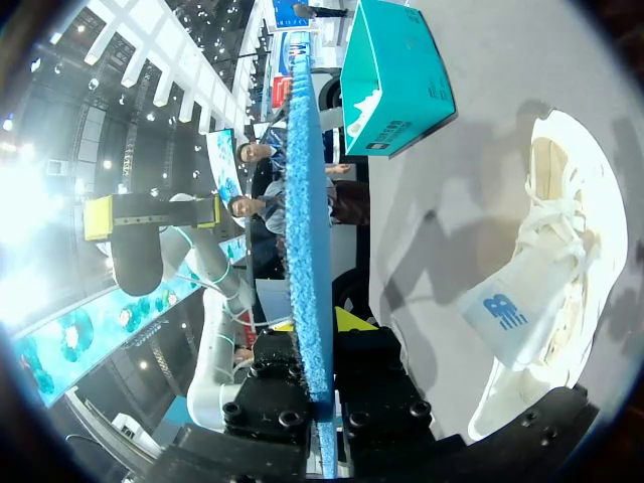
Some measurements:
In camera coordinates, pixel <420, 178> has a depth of 44.7 centimetres.
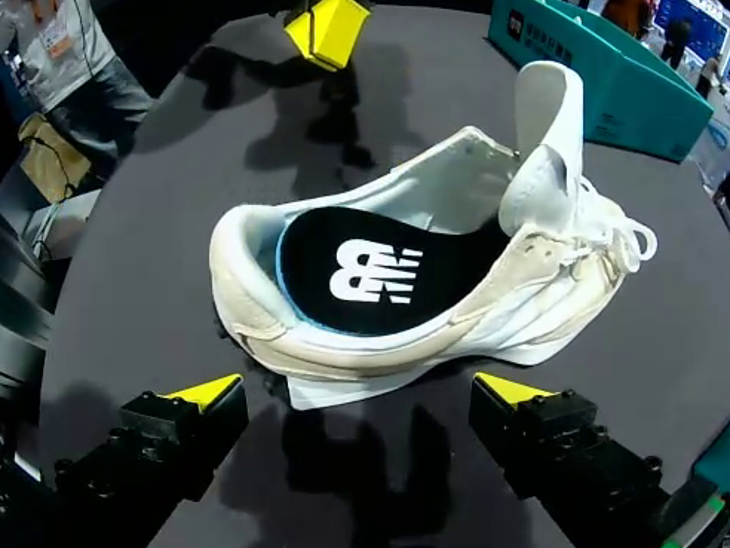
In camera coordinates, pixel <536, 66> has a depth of 8.6 centimetres.
